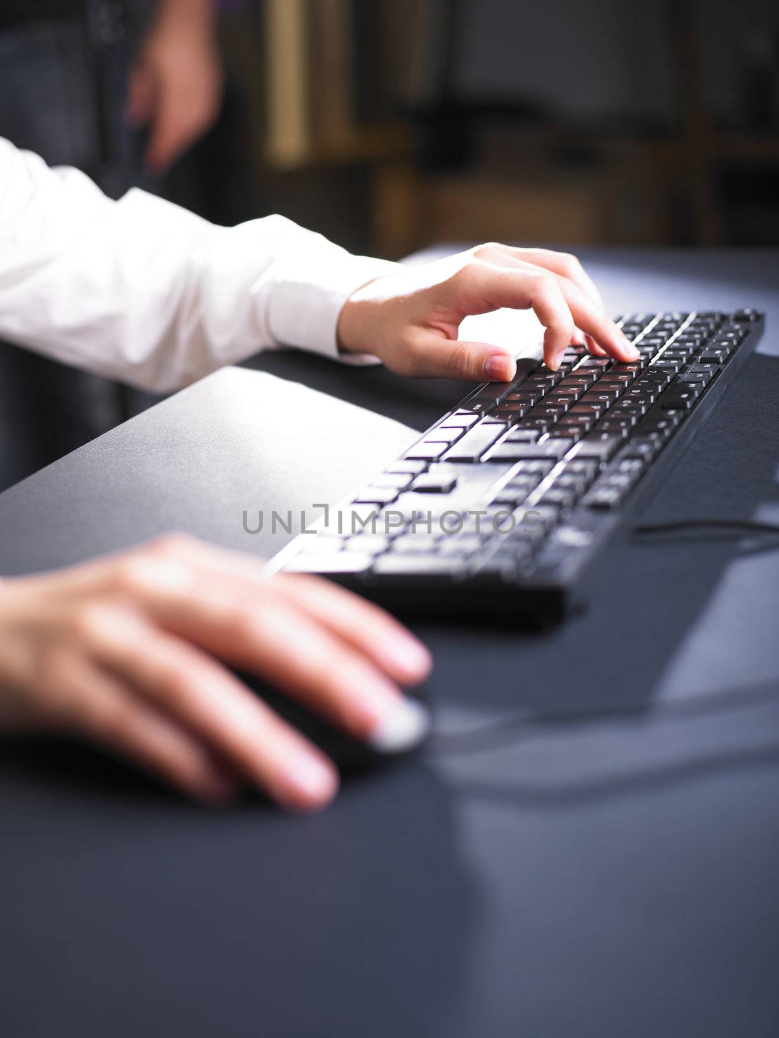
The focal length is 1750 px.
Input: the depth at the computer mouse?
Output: Roughly 71.9 centimetres
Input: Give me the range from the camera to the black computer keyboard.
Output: Roughly 90.7 centimetres
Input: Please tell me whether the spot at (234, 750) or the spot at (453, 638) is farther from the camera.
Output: The spot at (453, 638)
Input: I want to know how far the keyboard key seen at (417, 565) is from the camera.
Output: Roughly 81.7 centimetres
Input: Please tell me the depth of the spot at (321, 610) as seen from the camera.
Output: Roughly 72.4 centimetres
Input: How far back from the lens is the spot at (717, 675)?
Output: Roughly 77.6 centimetres
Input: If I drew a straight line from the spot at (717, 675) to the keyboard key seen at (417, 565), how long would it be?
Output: Roughly 14.7 centimetres
